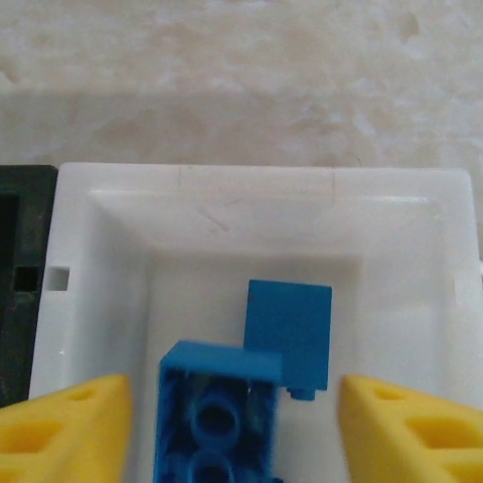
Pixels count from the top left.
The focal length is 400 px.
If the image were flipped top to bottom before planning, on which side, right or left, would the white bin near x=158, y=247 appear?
left

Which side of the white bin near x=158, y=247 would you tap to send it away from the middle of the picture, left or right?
right

